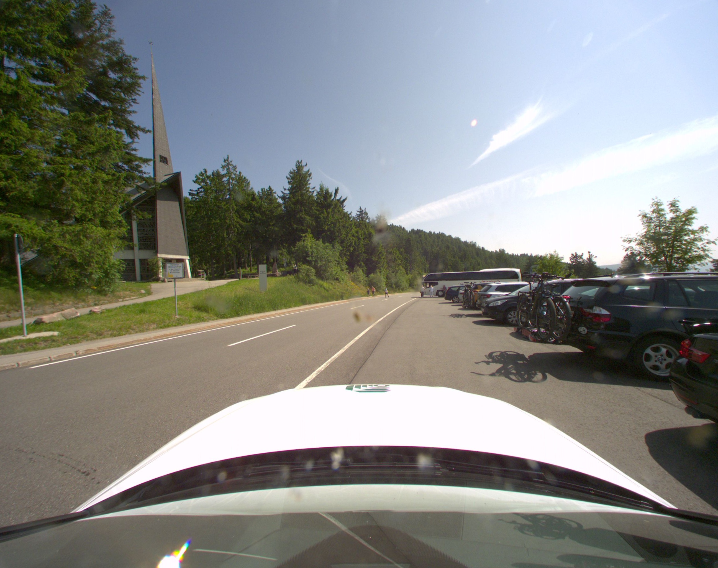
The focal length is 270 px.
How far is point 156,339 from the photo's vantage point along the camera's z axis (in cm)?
944

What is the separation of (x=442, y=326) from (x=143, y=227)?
122 ft

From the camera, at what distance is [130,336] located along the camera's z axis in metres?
10.5

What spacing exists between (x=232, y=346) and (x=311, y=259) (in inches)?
1134

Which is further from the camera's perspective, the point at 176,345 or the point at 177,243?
the point at 177,243

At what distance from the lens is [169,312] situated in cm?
1384

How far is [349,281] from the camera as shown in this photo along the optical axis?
49.1 m

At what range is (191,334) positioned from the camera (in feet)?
33.2

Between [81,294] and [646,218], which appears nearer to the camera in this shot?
[646,218]

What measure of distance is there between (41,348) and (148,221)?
1166 inches

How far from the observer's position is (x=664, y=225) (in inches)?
377

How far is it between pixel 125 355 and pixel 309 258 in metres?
30.7

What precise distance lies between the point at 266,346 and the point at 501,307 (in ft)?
26.3

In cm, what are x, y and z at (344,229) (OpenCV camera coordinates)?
(-339, -914, 4697)

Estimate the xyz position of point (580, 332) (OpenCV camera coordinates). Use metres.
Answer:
(3.77, 0.87, 4.69)

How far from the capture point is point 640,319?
13.7ft

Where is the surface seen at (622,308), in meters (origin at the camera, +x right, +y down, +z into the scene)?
(4.13, 0.41, 4.29)

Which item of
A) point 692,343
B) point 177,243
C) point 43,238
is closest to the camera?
point 692,343

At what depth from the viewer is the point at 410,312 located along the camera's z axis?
14935mm

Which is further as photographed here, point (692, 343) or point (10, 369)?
point (10, 369)

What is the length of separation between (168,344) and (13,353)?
4049 millimetres

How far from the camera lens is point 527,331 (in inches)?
202

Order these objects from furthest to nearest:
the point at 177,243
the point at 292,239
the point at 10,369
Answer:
the point at 292,239 > the point at 177,243 > the point at 10,369
